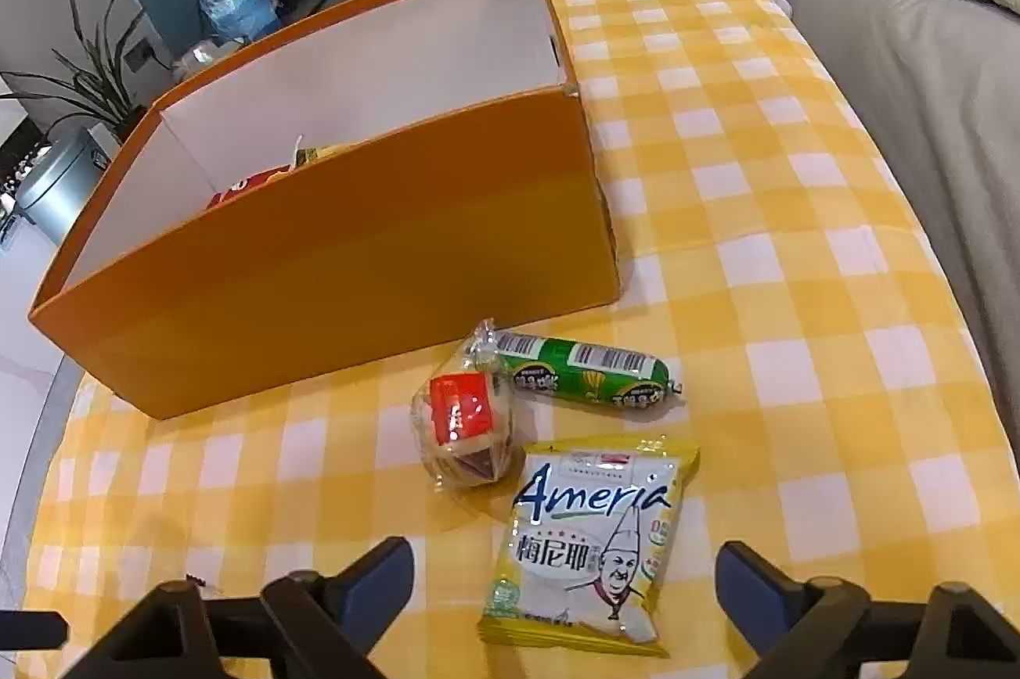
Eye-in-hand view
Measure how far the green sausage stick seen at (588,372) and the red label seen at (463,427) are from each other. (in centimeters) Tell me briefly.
Roughly 5.5 centimetres.
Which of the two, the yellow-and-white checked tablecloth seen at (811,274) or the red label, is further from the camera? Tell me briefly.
The yellow-and-white checked tablecloth is the farther one.
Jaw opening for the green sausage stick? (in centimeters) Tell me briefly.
Roughly 2.4 centimetres.
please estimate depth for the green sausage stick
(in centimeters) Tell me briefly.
The green sausage stick sits about 23.1 centimetres away.
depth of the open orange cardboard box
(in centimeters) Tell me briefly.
It's about 23.2 centimetres away.
